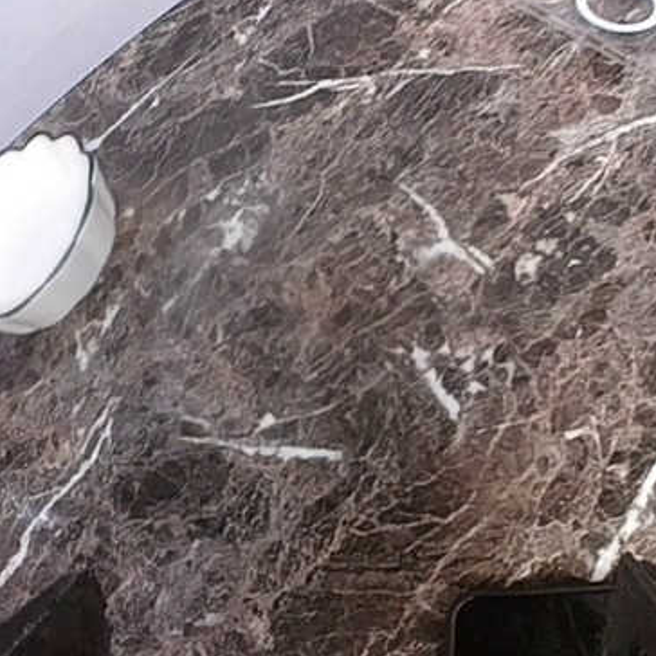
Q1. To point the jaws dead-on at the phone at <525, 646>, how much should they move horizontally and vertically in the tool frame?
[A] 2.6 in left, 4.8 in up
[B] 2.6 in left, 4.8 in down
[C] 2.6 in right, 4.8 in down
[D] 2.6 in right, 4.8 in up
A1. C

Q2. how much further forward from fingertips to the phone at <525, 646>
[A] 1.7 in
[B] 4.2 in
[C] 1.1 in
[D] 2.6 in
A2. D

